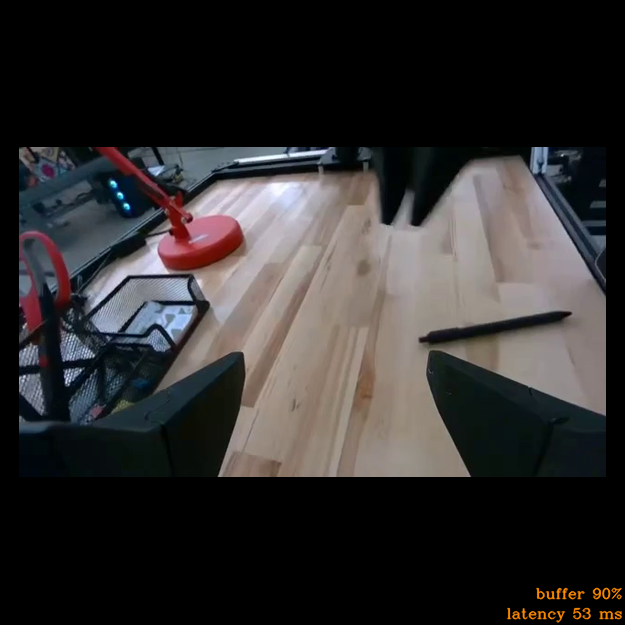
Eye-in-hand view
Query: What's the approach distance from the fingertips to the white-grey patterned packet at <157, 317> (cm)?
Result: 26.0 cm or so.
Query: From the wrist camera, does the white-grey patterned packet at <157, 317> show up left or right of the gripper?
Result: left
